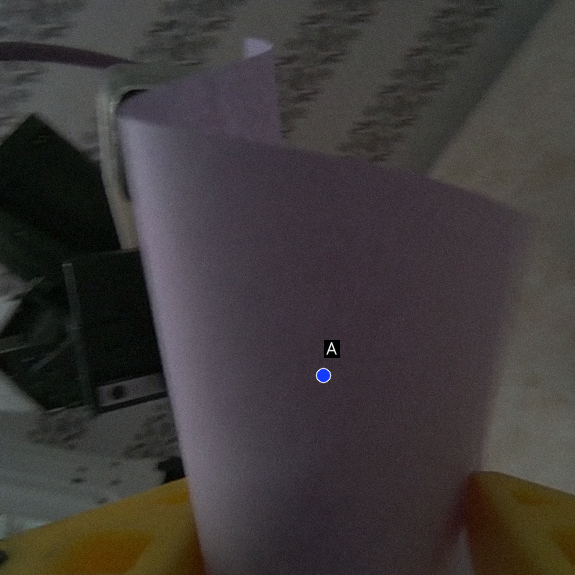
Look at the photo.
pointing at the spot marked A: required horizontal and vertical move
Left by 0.004 m / up by 0.034 m.

